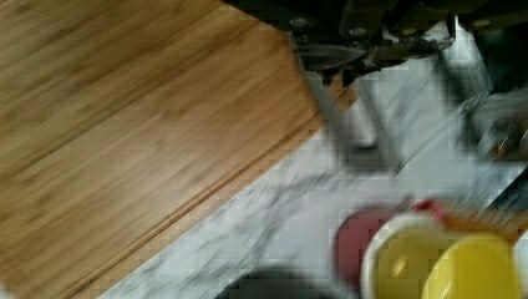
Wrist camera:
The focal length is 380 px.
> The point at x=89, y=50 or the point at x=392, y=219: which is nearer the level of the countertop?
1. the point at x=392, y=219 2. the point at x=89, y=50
2. the point at x=89, y=50
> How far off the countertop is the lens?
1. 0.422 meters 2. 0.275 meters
1. 0.422 meters
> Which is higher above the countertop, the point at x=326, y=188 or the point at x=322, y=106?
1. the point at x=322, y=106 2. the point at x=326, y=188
1. the point at x=322, y=106
